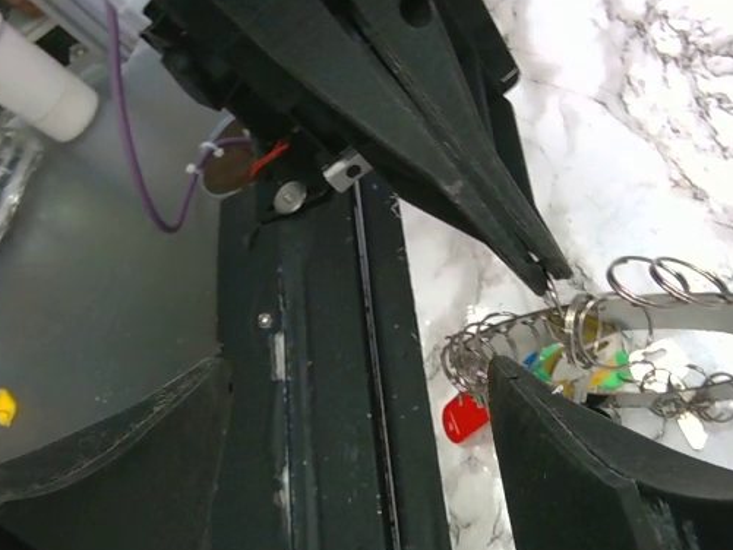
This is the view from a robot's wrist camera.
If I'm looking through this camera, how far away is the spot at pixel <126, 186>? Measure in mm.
The depth of the spot at pixel <126, 186> is 599 mm.
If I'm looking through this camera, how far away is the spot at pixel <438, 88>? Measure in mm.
The depth of the spot at pixel <438, 88> is 151 mm.
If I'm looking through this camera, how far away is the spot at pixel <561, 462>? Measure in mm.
The depth of the spot at pixel <561, 462> is 86 mm.
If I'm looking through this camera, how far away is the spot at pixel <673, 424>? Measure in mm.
The depth of the spot at pixel <673, 424> is 263 mm.
